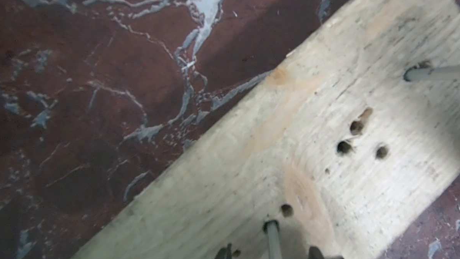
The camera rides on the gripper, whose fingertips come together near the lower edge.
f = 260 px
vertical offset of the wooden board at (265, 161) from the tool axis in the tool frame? up by 2.8 centimetres
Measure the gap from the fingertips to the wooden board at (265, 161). approximately 3.3 centimetres
